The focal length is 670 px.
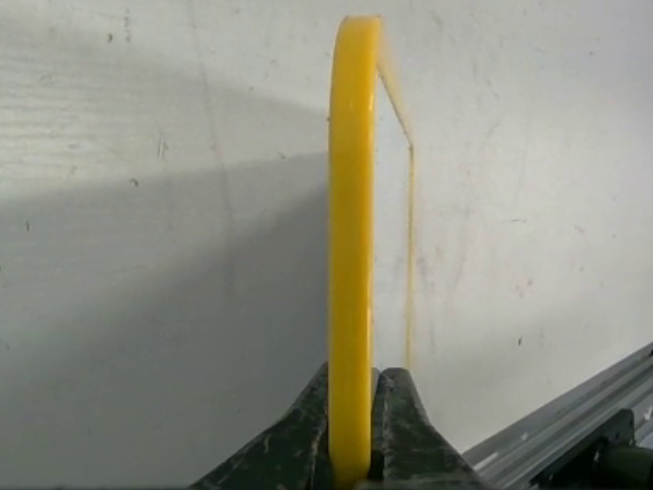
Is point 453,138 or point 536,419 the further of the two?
point 536,419

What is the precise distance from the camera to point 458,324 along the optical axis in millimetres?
446

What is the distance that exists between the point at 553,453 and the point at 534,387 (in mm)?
69

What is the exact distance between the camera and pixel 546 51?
543 millimetres

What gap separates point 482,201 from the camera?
469 millimetres

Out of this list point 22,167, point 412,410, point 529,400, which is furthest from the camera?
point 529,400

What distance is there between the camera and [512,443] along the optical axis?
50.0 cm

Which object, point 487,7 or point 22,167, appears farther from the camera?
point 487,7

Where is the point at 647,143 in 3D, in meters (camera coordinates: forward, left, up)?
(0.717, -0.354, 0.112)

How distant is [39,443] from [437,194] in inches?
10.80

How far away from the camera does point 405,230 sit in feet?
1.327

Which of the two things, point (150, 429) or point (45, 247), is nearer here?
point (45, 247)

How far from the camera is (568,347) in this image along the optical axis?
0.572 meters

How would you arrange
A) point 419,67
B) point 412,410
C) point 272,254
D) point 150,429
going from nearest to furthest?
point 412,410 < point 150,429 < point 272,254 < point 419,67

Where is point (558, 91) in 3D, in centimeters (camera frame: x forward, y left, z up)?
(55.6, -19.5, 12.9)

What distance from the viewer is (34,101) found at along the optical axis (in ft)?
0.831

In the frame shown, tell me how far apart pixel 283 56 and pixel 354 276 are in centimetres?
27.2

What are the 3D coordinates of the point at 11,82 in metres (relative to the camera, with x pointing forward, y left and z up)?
(0.248, 0.109, 0.056)

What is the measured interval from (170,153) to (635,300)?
0.578 m

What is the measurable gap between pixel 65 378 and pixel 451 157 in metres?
0.281

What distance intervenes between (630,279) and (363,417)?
0.673 m

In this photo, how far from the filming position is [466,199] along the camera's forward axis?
17.88 inches

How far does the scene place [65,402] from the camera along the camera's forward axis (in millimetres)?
257
